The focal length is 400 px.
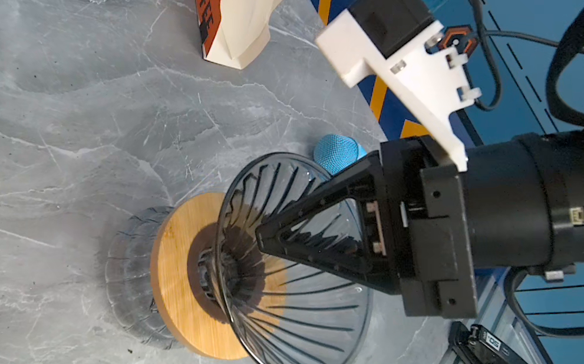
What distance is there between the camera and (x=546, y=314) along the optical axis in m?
0.703

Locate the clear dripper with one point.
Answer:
(303, 327)

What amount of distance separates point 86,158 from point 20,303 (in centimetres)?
12.3

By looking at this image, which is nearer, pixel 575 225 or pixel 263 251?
pixel 575 225

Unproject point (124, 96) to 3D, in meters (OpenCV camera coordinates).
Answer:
(-0.161, -0.078, 0.354)

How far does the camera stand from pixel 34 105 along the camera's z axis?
29.1 centimetres

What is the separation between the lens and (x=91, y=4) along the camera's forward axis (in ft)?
1.174

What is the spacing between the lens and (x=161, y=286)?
8.68 inches

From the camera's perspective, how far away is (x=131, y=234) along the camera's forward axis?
321mm

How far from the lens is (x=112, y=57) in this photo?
1.173 feet

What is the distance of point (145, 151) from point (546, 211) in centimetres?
28.6

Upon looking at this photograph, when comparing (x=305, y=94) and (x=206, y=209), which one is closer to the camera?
(x=206, y=209)

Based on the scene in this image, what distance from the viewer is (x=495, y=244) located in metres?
0.214

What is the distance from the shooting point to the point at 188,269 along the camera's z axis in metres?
0.235

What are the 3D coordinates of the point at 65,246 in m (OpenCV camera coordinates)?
(-0.178, 0.048, 0.279)

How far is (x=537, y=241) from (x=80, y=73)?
0.340 metres

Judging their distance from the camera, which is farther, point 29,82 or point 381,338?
point 381,338

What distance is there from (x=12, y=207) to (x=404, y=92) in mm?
271
